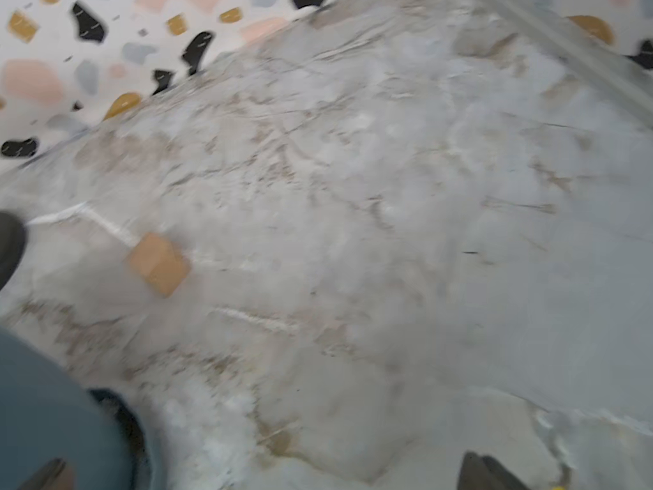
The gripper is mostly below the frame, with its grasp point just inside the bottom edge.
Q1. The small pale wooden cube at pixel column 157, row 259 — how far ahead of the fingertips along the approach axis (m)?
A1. Approximately 0.201 metres.

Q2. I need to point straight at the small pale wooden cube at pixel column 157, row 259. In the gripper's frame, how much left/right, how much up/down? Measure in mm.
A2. The in-plane displacement from the gripper axis to the small pale wooden cube at pixel column 157, row 259 amounts to 84 millimetres to the left and 63 millimetres down.

